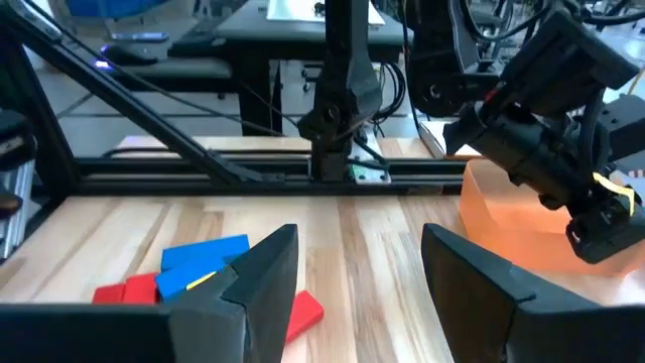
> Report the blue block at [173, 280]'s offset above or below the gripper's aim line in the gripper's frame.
Down 13.7 centimetres
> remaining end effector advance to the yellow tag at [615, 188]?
16.0 centimetres
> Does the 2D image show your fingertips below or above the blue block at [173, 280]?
Above
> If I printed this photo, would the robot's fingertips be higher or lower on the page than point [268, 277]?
Higher
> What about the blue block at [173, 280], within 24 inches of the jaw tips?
Yes
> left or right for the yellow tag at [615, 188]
Right
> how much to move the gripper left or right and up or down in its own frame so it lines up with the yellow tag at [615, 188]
Right 23.3 centimetres and down 4.5 centimetres
